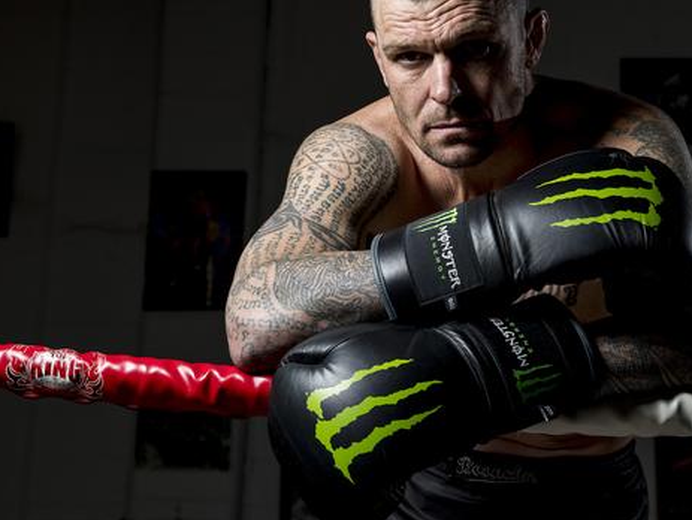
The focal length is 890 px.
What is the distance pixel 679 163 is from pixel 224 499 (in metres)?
2.56

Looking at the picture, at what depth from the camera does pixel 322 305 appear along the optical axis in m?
1.00

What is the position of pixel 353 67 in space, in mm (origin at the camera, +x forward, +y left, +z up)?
(3616, -31, 784)

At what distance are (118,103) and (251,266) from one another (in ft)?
9.29

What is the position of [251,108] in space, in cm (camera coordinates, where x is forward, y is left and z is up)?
(358, 38, 61)

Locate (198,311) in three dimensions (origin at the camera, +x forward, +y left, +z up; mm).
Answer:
(3499, 572, -198)

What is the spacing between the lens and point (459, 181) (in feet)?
4.43

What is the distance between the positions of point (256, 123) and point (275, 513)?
4.96 ft

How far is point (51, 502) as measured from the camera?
139 inches

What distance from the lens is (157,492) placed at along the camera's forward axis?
3.40m

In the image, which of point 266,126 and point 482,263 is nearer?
point 482,263

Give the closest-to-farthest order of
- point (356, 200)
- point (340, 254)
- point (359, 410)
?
point (359, 410) → point (340, 254) → point (356, 200)

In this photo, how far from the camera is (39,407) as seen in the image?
11.8 ft

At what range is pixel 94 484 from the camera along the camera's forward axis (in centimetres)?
351

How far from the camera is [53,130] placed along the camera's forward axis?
3.76 metres

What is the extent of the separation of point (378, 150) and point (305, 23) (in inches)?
98.2

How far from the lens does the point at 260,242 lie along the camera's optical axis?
1162 millimetres

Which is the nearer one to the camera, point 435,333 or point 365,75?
point 435,333

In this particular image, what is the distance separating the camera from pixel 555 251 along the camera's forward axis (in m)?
0.86

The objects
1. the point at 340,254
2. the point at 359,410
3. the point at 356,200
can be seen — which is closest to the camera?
the point at 359,410

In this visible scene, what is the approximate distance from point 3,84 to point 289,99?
1.22 m

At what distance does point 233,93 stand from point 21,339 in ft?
4.28

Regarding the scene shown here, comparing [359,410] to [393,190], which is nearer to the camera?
[359,410]
